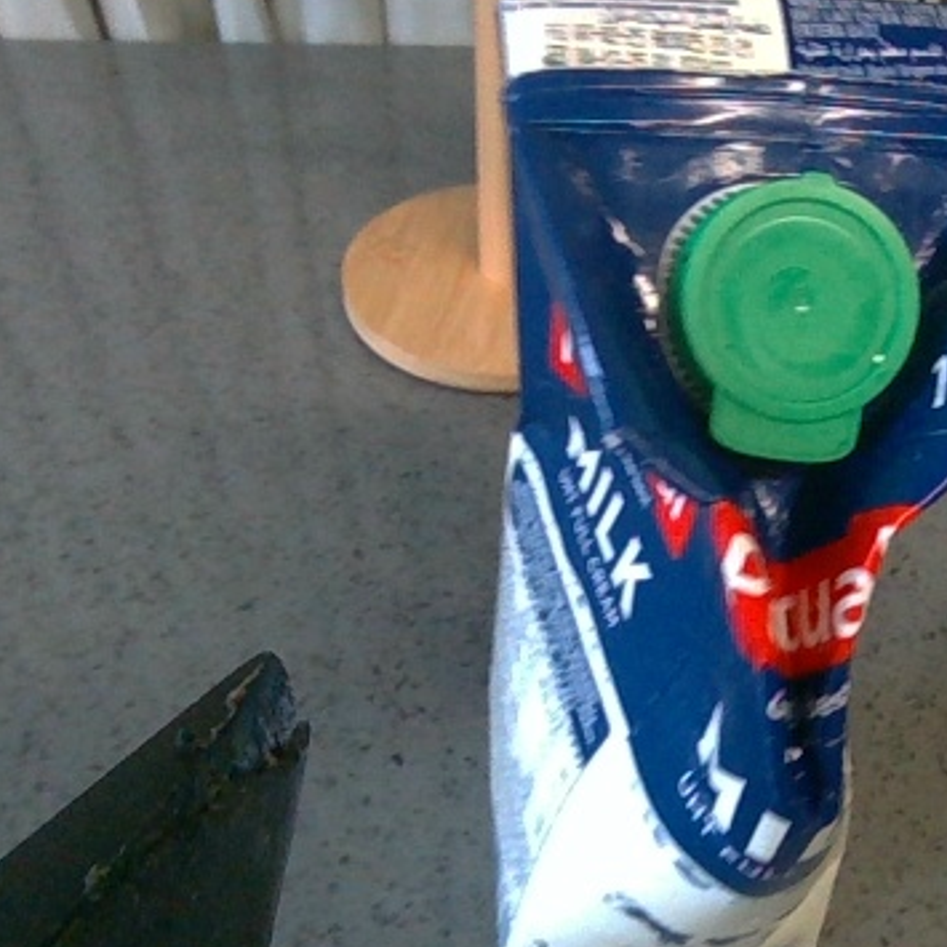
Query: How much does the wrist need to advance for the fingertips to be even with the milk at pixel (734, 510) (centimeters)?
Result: 2.3 centimeters
